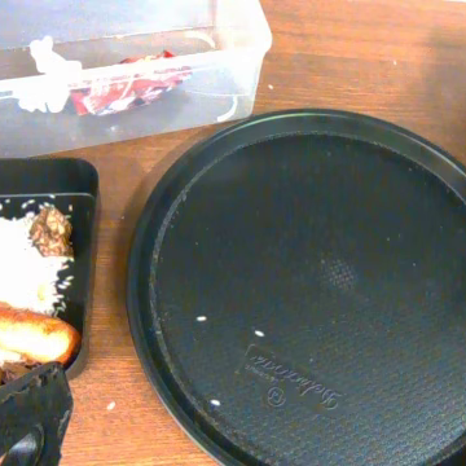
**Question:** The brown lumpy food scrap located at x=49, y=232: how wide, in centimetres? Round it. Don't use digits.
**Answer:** three centimetres

